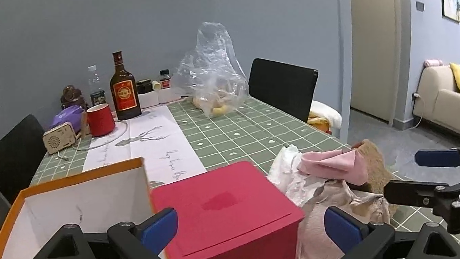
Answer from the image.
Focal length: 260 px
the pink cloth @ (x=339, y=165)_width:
39 millimeters
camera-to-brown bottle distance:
802 millimeters
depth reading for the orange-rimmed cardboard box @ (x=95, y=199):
313 millimeters
